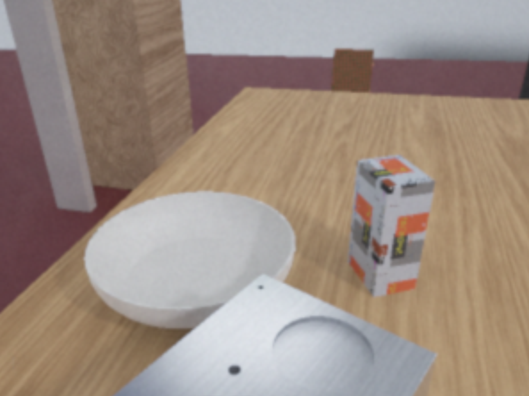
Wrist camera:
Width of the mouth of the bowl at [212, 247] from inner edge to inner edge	163 mm
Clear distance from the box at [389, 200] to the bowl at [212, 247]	52 mm
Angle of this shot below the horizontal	28°
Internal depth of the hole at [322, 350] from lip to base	4 mm
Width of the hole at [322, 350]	52 mm
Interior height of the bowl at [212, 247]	36 mm
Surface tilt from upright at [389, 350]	90°
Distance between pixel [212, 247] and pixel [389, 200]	171 mm
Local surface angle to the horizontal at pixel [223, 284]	0°
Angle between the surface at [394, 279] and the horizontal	90°
